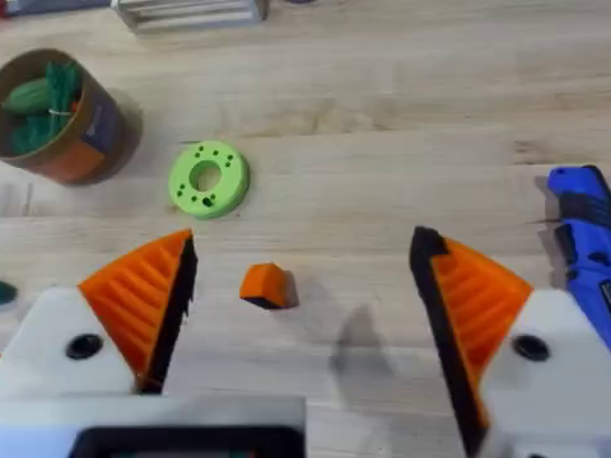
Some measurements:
Would point (528, 388) be more than 0.06 m from the camera in this shot?
Answer:
yes
Q: distance between point (69, 190) and point (29, 36)?
Answer:
about 0.271 m
Depth of point (91, 106) from the viewer?
Answer:
about 0.486 m
